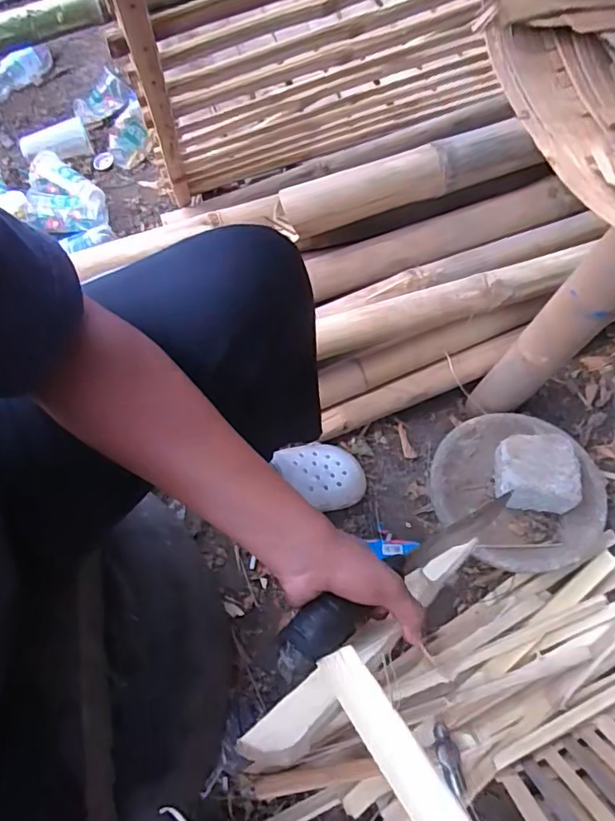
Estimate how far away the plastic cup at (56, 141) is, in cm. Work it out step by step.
Edge pixels: (23, 156), (87, 134)
Real size parallel to the image plane: about 15.6 cm
Apparent size = sqrt((87 - 23)^2 + (156 - 134)^2) = 68 px
Focal length: about 530 px
Depth = focal length * real size / apparent size = 530 * 15.6 / 68 = 121.6 cm
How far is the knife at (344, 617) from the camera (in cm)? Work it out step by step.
Edge pixels: (281, 676), (504, 494)
Real size parallel to the image plane: about 27.7 cm
Apparent size = sqrt((504 - 281)^2 + (676 - 494)^2) = 288 px
Depth = focal length * real size / apparent size = 530 * 27.7 / 288 = 51.0 cm
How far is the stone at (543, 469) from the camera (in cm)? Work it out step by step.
Edge pixels: (493, 476), (581, 476)
Real size parallel to the image plane: about 13.4 cm
Apparent size = 581 - 493 = 88 px
Depth = focal length * real size / apparent size = 530 * 13.4 / 88 = 80.7 cm
